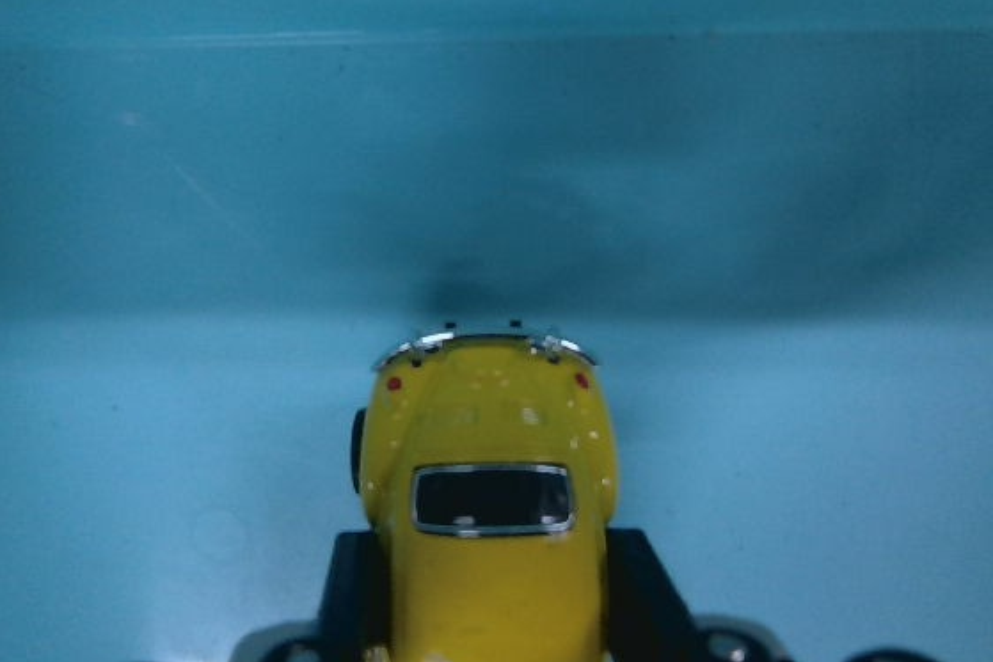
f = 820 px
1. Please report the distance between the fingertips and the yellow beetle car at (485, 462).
40 millimeters in a straight line.
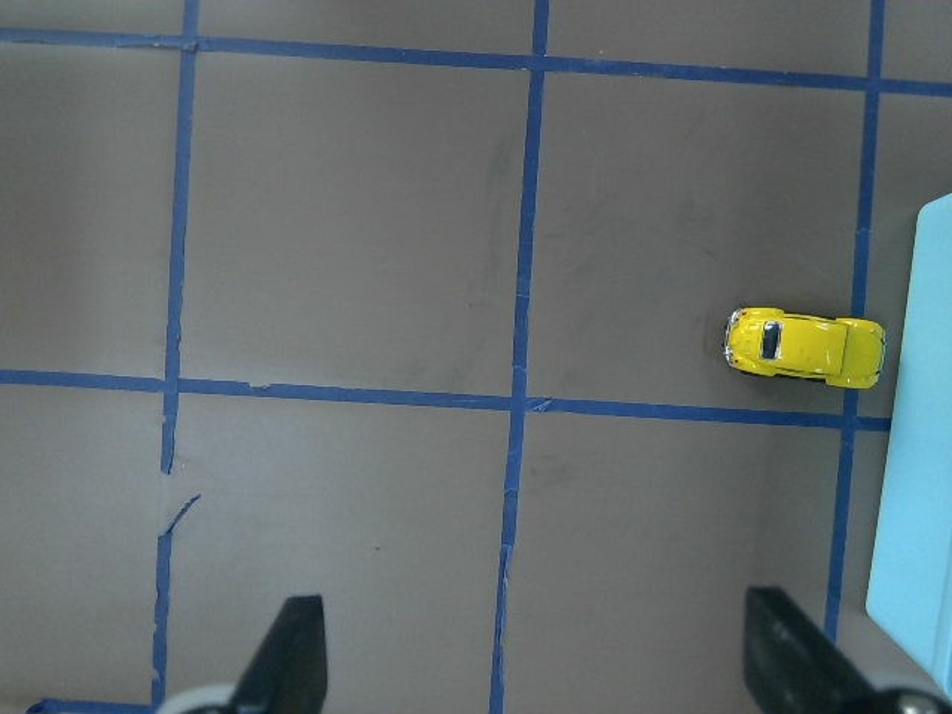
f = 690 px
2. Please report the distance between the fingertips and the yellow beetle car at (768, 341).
354 millimeters in a straight line.
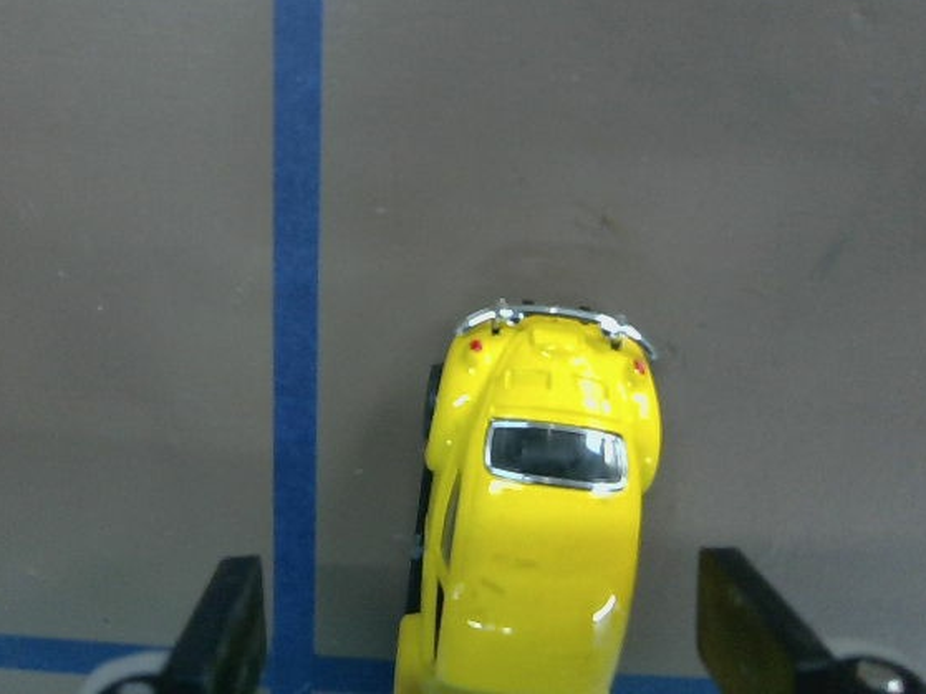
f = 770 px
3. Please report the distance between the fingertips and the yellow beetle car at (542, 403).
43 millimeters in a straight line.
